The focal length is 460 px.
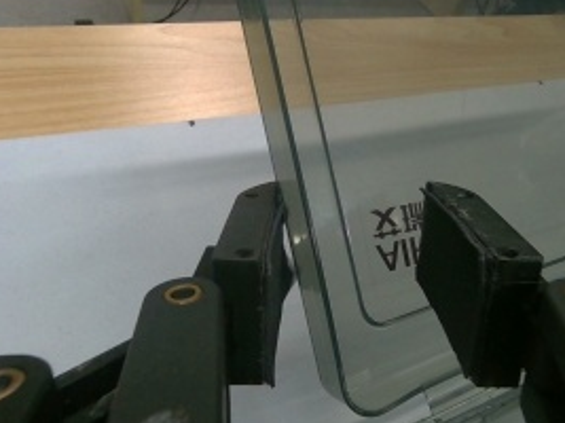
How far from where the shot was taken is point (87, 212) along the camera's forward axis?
0.149 metres

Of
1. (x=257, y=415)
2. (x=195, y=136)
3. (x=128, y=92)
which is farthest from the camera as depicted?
(x=128, y=92)

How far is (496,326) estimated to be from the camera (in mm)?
73

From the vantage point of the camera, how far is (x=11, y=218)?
14.2 centimetres

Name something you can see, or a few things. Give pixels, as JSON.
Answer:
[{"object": "lid", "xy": [513, 121]}]

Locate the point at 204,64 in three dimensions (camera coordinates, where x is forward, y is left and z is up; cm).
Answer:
(24.3, 4.1, 7.7)

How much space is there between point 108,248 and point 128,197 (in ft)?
0.067

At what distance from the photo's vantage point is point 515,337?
0.241 ft

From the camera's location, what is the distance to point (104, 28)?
0.806 feet

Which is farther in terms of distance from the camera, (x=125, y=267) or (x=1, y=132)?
(x=1, y=132)

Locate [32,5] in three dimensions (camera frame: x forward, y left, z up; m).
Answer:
(1.380, 0.728, 0.603)

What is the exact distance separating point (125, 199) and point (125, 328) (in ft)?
0.149

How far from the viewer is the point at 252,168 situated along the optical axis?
17.4 centimetres

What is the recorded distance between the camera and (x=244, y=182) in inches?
6.65

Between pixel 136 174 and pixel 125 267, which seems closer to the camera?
pixel 125 267

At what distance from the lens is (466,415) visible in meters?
0.122

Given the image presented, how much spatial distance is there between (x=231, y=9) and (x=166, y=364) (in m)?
1.632
